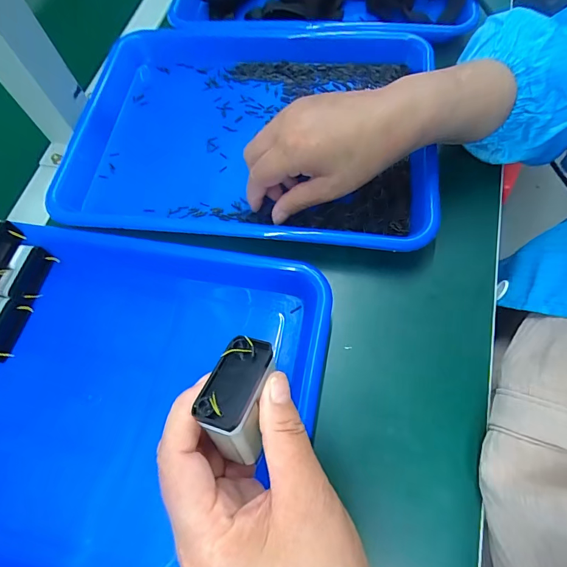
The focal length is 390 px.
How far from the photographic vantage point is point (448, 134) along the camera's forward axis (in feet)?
0.958

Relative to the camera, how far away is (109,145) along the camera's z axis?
39.0 cm

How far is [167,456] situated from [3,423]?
200 millimetres

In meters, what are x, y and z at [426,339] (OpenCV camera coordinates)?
(0.107, 0.042, 0.295)

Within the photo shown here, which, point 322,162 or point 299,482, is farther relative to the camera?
point 322,162

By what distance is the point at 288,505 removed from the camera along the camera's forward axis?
0.539 ft

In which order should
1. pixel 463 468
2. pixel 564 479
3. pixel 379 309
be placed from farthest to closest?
pixel 379 309 → pixel 463 468 → pixel 564 479

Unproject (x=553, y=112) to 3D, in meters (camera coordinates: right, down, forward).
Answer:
(0.200, -0.126, 0.290)

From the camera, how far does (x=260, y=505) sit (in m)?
0.171

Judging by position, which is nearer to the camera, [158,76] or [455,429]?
[455,429]

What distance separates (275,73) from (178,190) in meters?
0.173

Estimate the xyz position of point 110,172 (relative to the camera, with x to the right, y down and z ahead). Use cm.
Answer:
(-16.8, -10.8, 38.1)

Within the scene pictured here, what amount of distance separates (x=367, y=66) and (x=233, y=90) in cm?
14.2

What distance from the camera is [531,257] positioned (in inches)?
12.19

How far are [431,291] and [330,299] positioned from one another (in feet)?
0.278

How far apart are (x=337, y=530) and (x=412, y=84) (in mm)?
289

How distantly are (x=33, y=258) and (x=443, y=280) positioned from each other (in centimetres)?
34.0

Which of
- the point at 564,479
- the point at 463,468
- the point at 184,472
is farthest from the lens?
the point at 463,468

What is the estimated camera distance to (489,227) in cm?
32.9

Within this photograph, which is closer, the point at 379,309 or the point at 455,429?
the point at 455,429

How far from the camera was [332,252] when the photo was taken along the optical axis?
1.072 feet

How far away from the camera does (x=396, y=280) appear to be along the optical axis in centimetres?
31.8

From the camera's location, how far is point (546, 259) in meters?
0.291
